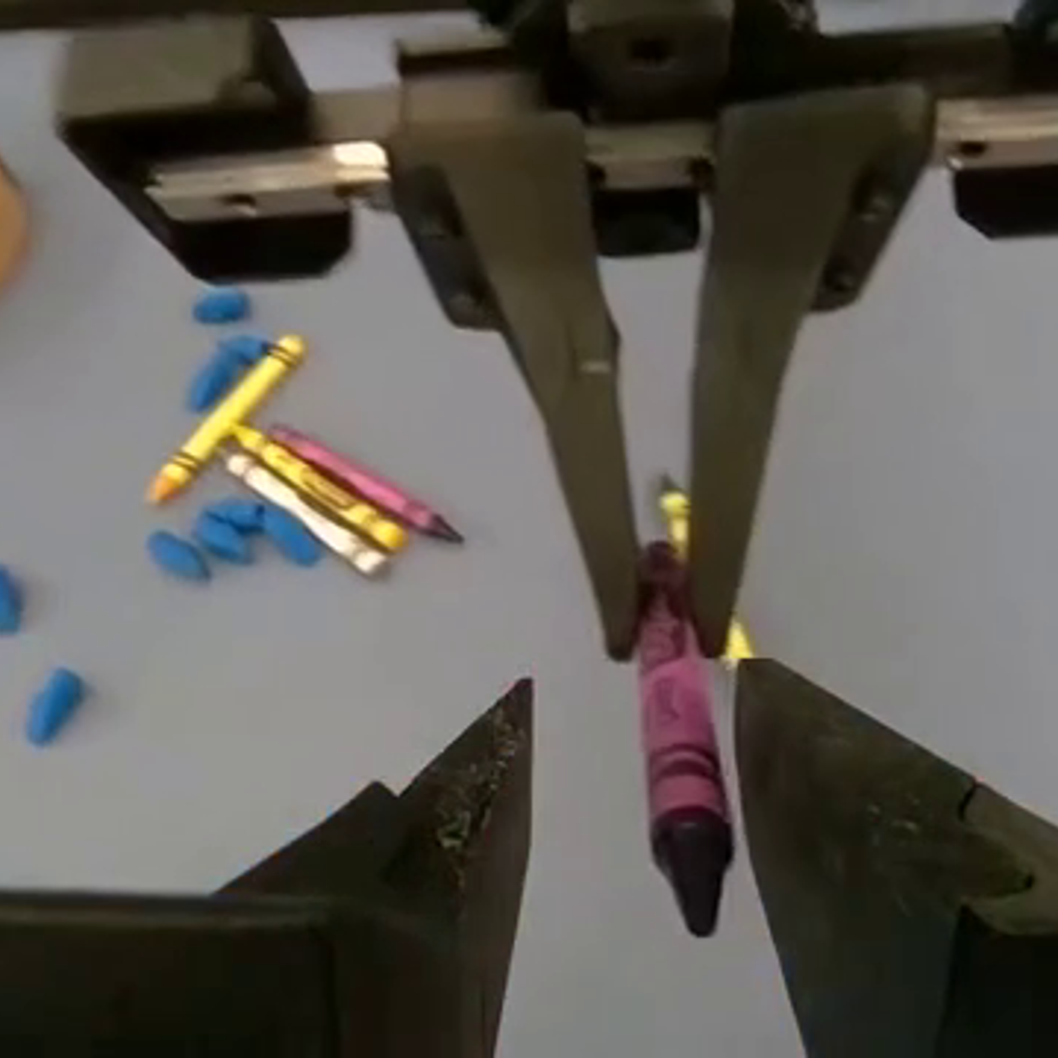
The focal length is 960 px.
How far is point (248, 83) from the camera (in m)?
0.14
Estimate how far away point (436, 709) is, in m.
0.31
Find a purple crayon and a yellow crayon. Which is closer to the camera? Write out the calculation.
Purple crayon: pixel (695, 847), depth ≈ 9.2 cm
Yellow crayon: pixel (283, 357), depth ≈ 38.9 cm
Compare the depths: 9.2 < 38.9
Closer to the camera: purple crayon
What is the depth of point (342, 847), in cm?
6.3
